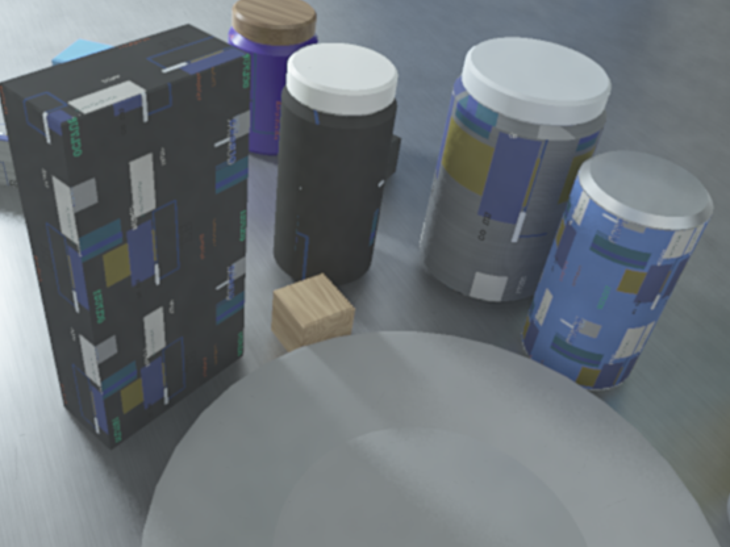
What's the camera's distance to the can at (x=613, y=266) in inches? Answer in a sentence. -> The distance between the lens and the can at (x=613, y=266) is 14.7 inches.
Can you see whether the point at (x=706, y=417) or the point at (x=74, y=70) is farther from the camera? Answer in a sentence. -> Of the point at (x=706, y=417) and the point at (x=74, y=70), the one sitting further away is the point at (x=706, y=417).
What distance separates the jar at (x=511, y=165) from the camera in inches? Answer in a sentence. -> Seen from the camera, the jar at (x=511, y=165) lies at a depth of 16.2 inches.
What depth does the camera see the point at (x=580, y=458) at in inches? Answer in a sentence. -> In camera coordinates, the point at (x=580, y=458) has a depth of 15.0 inches.
